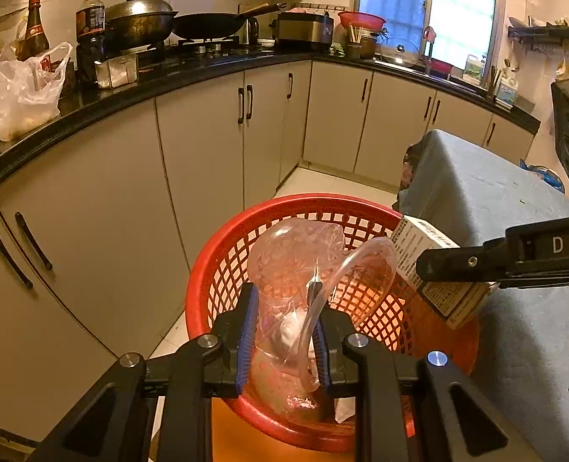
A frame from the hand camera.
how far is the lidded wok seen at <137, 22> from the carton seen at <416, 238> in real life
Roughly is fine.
32 inches

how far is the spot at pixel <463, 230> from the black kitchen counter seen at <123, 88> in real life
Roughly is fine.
24 inches

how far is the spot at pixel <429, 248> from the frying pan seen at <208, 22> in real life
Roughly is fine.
40 inches

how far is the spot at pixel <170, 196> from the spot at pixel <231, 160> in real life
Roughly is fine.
12 inches

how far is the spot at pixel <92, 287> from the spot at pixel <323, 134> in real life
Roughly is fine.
58 inches

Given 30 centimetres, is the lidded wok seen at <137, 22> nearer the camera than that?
no

